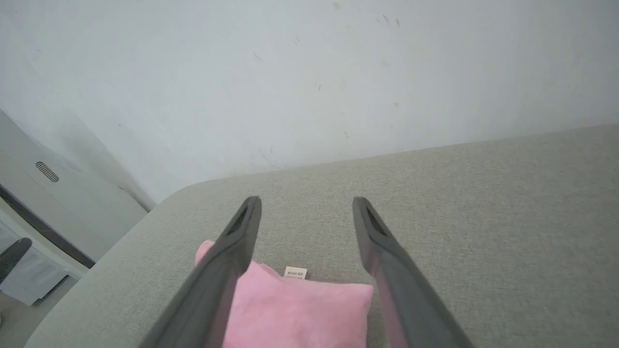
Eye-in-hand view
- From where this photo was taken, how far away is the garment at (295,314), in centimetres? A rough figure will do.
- 18 cm.
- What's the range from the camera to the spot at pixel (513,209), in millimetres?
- 241 mm.
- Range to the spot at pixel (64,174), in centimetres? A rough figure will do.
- 85 cm.
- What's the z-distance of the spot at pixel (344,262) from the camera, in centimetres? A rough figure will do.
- 26 cm.
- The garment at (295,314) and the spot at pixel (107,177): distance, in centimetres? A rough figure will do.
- 134 cm.
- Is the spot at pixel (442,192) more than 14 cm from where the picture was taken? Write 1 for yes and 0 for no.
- 1
